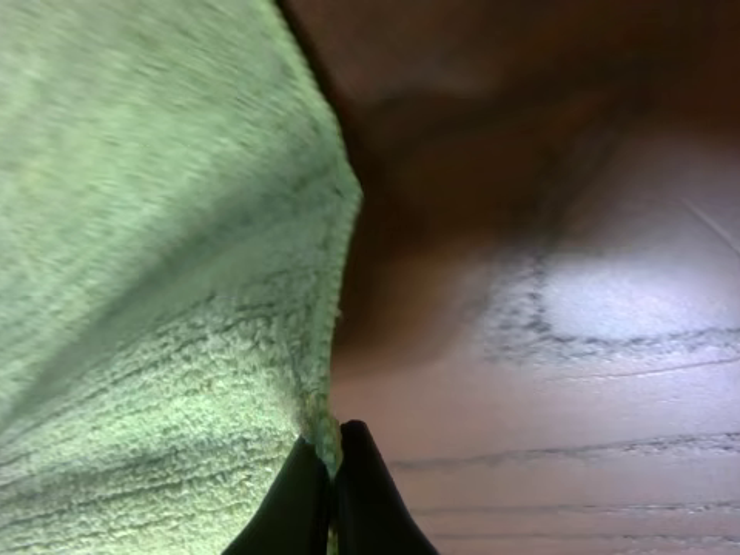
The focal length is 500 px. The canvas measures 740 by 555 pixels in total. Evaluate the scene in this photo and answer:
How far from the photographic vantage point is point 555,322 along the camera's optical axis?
4.22 inches

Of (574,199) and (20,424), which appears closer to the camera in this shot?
(574,199)

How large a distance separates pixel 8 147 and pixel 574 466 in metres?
0.192

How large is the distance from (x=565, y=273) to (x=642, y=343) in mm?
20

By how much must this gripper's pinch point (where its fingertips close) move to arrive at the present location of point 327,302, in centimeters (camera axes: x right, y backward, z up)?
(-0.3, -2.6, 2.8)

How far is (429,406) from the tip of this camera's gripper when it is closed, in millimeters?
47

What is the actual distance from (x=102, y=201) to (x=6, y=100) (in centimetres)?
4.4

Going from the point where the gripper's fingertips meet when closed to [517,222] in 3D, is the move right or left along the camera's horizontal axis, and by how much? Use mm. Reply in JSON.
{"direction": "right", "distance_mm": 36}

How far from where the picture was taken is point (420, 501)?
159 millimetres

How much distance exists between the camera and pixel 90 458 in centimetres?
17.5

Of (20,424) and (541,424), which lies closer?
(541,424)

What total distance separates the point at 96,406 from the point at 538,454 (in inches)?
5.68

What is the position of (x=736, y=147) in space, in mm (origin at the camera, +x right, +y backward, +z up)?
(55, -79, 20)

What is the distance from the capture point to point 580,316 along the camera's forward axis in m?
0.104

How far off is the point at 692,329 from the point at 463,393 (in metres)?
0.052

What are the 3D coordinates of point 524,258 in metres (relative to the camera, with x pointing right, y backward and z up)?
(0.031, -0.103, 0.004)

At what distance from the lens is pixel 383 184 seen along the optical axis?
0.356 feet

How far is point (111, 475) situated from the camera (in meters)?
0.171

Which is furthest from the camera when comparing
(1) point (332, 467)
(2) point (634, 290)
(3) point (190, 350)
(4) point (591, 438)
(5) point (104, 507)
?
(5) point (104, 507)

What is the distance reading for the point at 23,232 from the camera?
0.169 m

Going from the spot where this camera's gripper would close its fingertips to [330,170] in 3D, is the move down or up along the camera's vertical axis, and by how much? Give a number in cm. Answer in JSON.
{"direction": "up", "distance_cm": 5.8}

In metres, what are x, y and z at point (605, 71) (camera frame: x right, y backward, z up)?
(0.037, -0.081, 0.033)

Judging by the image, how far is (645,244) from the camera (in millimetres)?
92

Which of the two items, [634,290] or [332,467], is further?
[634,290]

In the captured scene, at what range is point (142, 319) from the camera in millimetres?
153

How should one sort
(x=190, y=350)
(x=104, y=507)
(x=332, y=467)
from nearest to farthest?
(x=332, y=467) < (x=190, y=350) < (x=104, y=507)
